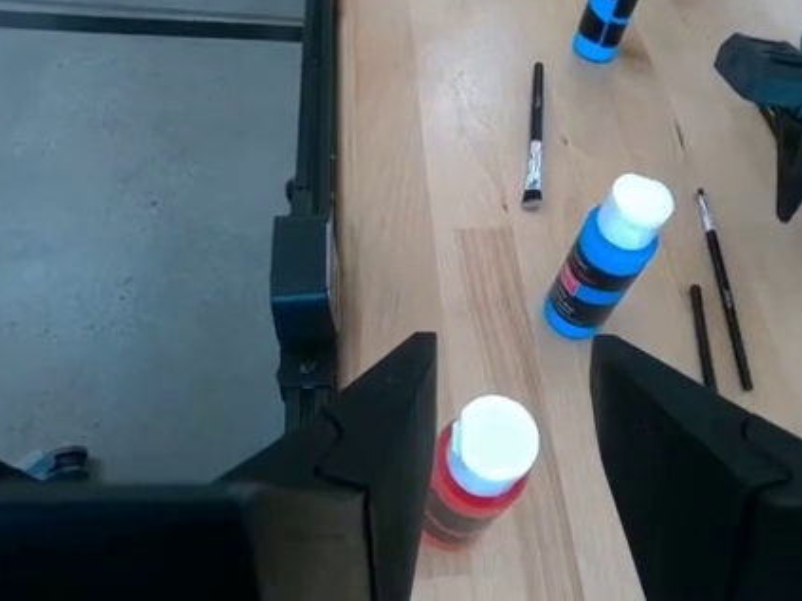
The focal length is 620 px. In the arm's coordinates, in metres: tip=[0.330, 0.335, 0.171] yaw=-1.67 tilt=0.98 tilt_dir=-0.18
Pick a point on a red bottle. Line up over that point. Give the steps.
Red bottle: at (482, 469)
Going straight down, the gripper lands at: (456, 514)
Error right in the picture ~ 0.004 m
Error up in the picture ~ 0.006 m
Picture right, in the arm's axes = (cos(yaw), sin(yaw)) = (cos(-1.67), sin(-1.67)) = (-0.099, -0.995)
Picture up, in the arm's axes = (-sin(yaw), cos(yaw)) = (0.995, -0.099)
Move = error right * picture right + error up * picture up = 0.004 * (-0.099, -0.995) + 0.006 * (0.995, -0.099) = (0.006, -0.005) m
Goal = tip + move = (0.330, 0.335) + (0.006, -0.005) = (0.336, 0.330) m
Distance to move = sqrt(0.006**2 + (-0.005)**2) = 0.008 m
Lined up already (within 0.02 m)? 0.008 < 0.02, so yes
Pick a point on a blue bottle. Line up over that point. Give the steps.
Blue bottle: at (601, 260)
Going straight down, the gripper lands at: (456, 514)
Error right in the picture ~ 0.065 m
Error up in the picture ~ 0.109 m
Picture right, in the arm's axes = (cos(yaw), sin(yaw)) = (cos(-1.67), sin(-1.67)) = (-0.099, -0.995)
Picture up, in the arm's axes = (-sin(yaw), cos(yaw)) = (0.995, -0.099)
Move = error right * picture right + error up * picture up = 0.065 * (-0.099, -0.995) + 0.109 * (0.995, -0.099) = (0.102, -0.075) m
Goal = tip + move = (0.330, 0.335) + (0.102, -0.075) = (0.432, 0.260) m
Distance to move = sqrt(0.102**2 + (-0.075)**2) = 0.127 m
Lined up already (within 0.02 m)? 0.127 >= 0.02, so no
